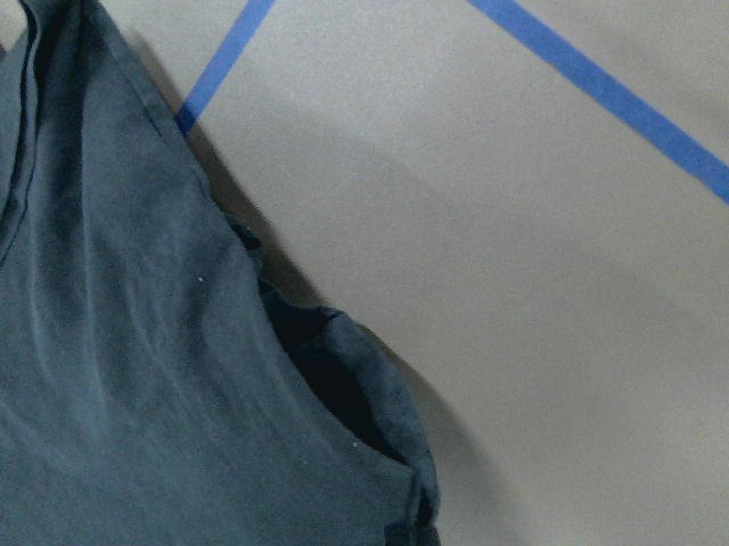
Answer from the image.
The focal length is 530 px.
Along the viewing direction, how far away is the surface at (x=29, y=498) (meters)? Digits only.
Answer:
0.273
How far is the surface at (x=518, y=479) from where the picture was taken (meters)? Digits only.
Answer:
0.215
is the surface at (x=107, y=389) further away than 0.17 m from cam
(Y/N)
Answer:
Y
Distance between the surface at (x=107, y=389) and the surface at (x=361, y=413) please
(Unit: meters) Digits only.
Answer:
0.117
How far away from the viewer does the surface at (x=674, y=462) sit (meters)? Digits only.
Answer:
0.200
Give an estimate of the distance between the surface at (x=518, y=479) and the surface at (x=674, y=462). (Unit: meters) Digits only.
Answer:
0.058
